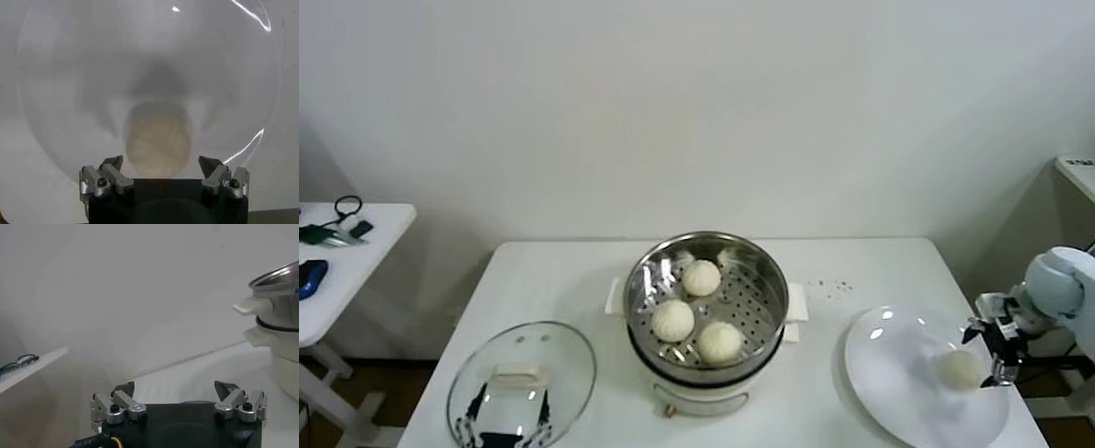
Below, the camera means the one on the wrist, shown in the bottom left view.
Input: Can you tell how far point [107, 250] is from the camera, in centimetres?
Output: 66.7
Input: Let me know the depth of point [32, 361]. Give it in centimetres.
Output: 59.4
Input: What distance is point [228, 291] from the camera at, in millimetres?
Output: 642
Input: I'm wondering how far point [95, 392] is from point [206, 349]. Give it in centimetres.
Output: 46.8
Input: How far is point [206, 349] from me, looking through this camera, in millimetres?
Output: 704
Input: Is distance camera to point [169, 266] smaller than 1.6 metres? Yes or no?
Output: Yes
